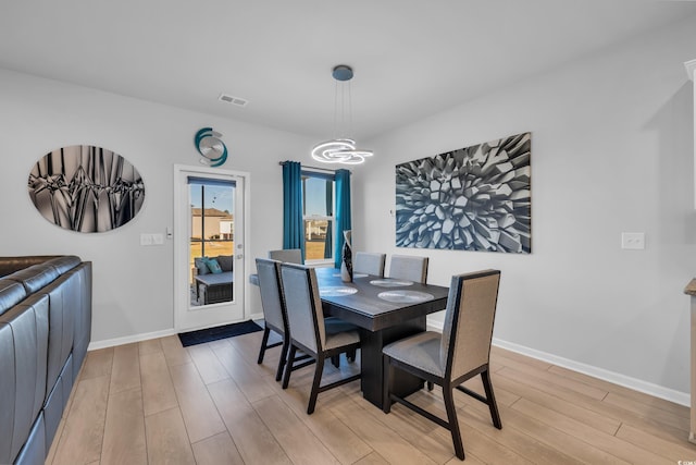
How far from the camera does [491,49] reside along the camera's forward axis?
8.20ft

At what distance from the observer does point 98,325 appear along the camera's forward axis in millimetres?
3156

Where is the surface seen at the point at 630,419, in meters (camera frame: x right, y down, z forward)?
(1.81, 1.20, 1.97)

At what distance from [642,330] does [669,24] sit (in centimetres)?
225

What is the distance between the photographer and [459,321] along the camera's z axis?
5.29 ft

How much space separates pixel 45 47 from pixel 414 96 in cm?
325

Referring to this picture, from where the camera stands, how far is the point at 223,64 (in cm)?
271

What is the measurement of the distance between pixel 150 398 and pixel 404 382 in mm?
1835

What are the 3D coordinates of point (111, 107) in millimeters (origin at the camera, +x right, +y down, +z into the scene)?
(-2477, -1310, 3219)

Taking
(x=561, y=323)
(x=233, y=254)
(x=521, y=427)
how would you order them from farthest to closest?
(x=233, y=254), (x=561, y=323), (x=521, y=427)

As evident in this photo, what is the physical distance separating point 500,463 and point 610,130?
101 inches

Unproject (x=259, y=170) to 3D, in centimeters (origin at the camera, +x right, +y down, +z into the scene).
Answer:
(-121, -85, 420)

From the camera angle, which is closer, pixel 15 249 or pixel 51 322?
pixel 51 322

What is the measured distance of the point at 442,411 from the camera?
2.05 meters

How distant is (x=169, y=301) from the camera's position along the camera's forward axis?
355cm

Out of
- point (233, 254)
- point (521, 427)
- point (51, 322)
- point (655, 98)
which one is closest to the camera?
point (51, 322)

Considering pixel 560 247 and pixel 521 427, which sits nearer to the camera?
pixel 521 427

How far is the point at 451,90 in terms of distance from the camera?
10.5ft

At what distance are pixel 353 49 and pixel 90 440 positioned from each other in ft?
10.4

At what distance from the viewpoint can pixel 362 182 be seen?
4.90m

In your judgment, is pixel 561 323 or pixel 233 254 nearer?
pixel 561 323

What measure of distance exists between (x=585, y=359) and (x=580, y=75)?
2.42 m

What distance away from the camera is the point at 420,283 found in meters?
2.72
